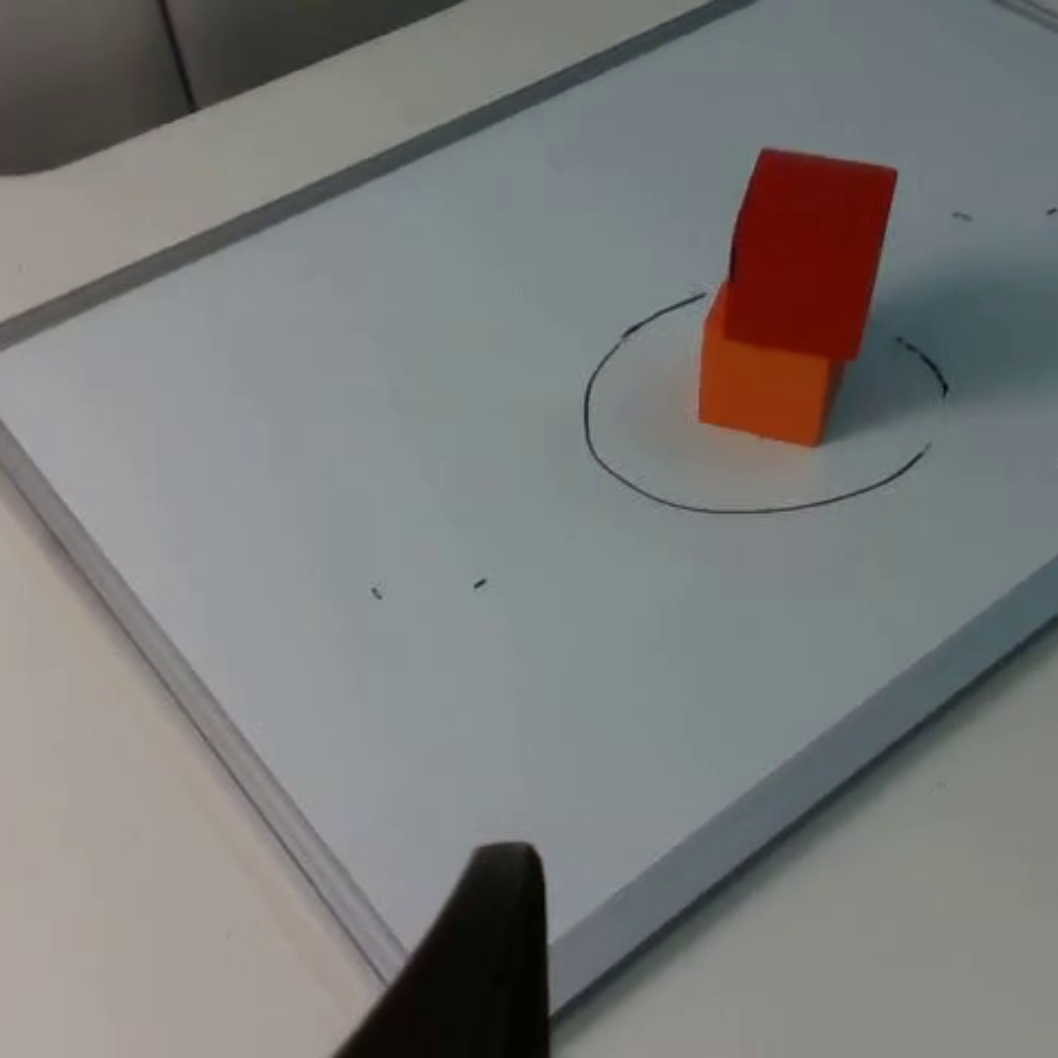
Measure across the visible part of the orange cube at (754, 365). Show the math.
Real size ≈ 5.3 cm
Edge pixels: (702, 349), (836, 390)
Size in the image = √((836 − 702)² + (390 − 349)²) = 140 px
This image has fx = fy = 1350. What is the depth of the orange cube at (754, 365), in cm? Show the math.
Distance = focal length × real size / size in the image = 1350 × 5.3 / 140 = 51.1 cm
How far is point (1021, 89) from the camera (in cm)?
69.5
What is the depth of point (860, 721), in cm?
45.3
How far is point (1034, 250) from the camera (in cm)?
60.9
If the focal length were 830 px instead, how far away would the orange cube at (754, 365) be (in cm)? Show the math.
Distance = focal length × real size / size in the image = 830 × 5.3 / 140 = 31.4 cm
